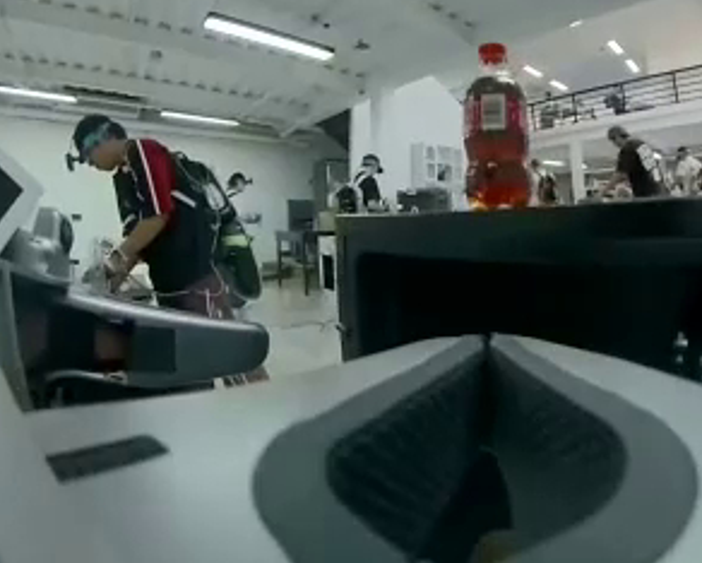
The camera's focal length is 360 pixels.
How far off is the red bottle from whoever took this picture? Tell me briefly. It may not be in the frame, in which case answer "not visible".
Answer: The camera is 26 centimetres from the red bottle.
